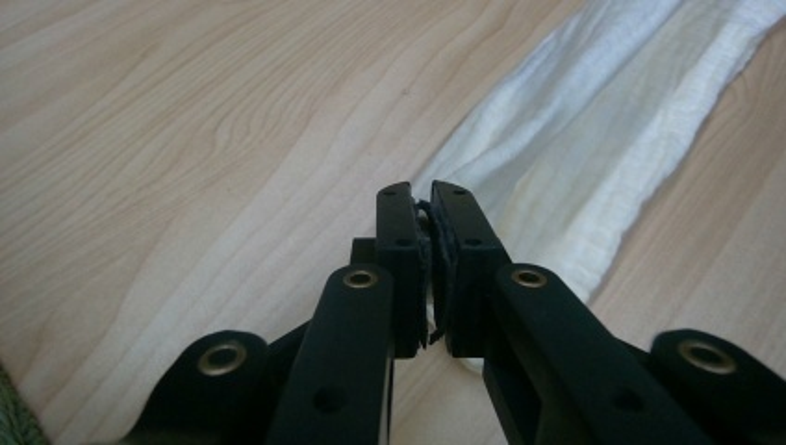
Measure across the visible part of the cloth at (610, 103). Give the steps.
True size ≈ 8.8 cm
Endpoints: (535, 52), (685, 155)
Apparent size = sqrt((685 - 535)^2 + (155 - 52)^2) = 182 px
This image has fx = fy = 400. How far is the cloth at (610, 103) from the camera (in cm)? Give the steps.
Distance from the camera = focal length * true size / apparent size = 400 * 8.8 / 182 = 19.3 cm
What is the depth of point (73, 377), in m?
0.144
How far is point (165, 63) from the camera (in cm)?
21.0
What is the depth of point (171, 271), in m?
0.161
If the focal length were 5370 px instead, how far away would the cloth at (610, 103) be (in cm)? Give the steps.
Distance from the camera = focal length * true size / apparent size = 5370 * 8.8 / 182 = 259.6 cm
